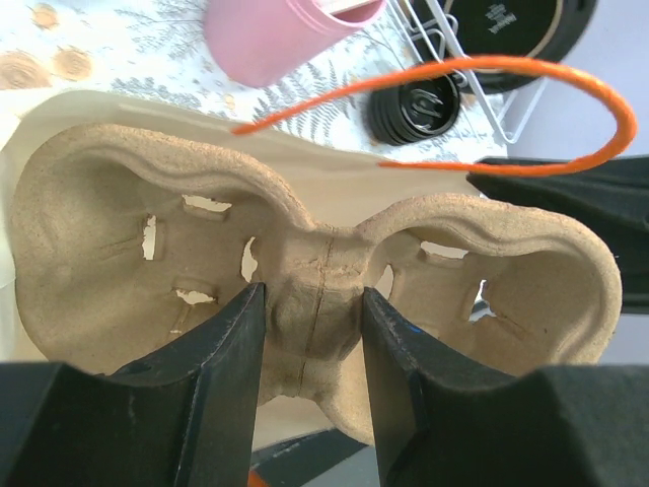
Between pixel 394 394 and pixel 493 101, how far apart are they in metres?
0.756

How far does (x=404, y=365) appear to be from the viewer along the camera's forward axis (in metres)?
0.076

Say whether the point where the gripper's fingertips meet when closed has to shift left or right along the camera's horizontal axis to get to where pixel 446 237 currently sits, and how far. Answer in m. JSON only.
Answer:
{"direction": "right", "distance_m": 0.047}

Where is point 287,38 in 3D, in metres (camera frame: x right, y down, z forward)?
(-0.025, -0.177, 0.334)

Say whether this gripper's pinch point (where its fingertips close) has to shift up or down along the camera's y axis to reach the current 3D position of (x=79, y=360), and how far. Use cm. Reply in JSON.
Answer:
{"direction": "down", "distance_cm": 2.5}

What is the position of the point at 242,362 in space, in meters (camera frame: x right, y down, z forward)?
(-0.018, 0.028, 0.097)

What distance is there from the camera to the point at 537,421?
3.5 centimetres

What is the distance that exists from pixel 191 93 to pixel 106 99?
8.1 centimetres

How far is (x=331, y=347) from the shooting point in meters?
0.144

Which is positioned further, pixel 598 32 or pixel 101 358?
pixel 598 32

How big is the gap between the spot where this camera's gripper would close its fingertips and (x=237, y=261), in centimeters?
4.0

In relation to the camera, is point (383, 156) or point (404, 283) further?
point (383, 156)

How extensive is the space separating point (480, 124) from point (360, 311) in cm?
65.4

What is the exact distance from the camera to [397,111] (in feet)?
1.549

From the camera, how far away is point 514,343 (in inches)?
6.49

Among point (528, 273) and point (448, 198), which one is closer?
point (448, 198)

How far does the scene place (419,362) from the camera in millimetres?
78

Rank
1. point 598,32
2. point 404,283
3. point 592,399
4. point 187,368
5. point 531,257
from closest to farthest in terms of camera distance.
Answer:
point 592,399, point 187,368, point 531,257, point 404,283, point 598,32

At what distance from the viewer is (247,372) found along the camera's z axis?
0.103 meters

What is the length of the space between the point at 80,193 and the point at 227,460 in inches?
4.15

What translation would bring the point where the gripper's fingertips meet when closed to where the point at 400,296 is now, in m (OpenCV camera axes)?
(0.039, 0.005, 0.032)

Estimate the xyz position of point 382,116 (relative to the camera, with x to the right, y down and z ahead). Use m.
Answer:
(0.082, -0.163, 0.494)

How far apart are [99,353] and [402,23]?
576 millimetres

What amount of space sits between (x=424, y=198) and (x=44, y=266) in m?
0.130

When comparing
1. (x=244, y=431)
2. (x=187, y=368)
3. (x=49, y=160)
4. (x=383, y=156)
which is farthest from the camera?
(x=383, y=156)

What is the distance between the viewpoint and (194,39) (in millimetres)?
395

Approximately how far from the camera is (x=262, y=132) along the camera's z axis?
442mm
